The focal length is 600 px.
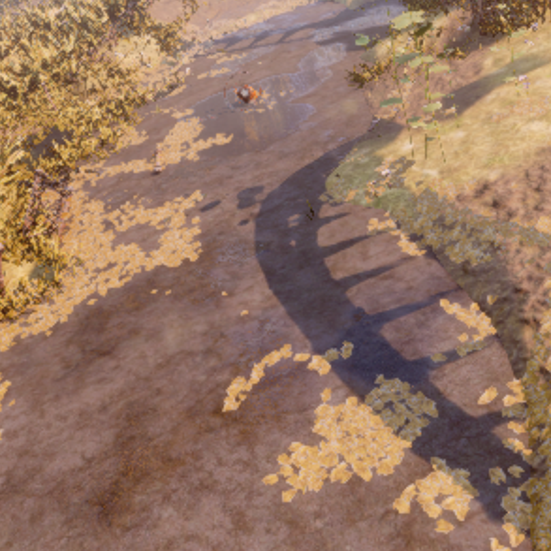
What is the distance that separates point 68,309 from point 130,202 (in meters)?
3.46

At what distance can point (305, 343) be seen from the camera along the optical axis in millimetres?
7556

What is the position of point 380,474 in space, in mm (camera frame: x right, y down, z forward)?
(974, 1805, 5855)

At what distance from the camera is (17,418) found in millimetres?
7952

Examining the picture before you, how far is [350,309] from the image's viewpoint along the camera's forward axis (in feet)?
25.7

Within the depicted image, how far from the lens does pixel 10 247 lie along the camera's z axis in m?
11.4

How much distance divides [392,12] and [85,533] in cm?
1808

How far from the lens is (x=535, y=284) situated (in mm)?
6723

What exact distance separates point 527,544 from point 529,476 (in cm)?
60

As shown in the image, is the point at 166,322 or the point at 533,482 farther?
the point at 166,322

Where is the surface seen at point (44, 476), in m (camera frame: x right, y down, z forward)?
(-2.58, 2.19, 7.03)

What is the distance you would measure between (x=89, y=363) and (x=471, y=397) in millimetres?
5019

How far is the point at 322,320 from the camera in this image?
7.80 meters

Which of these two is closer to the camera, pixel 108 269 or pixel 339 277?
pixel 339 277

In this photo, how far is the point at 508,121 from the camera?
388 inches

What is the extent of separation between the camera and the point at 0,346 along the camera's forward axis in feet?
30.8

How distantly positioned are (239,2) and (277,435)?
24534 millimetres

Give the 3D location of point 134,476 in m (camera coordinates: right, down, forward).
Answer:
(-1.49, 2.08, 6.67)

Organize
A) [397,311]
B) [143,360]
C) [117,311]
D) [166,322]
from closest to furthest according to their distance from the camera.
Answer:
[397,311], [143,360], [166,322], [117,311]

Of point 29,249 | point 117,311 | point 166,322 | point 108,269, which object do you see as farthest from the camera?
point 29,249

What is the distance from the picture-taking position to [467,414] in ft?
20.0

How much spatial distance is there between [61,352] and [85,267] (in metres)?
2.23

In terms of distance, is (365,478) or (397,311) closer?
(365,478)
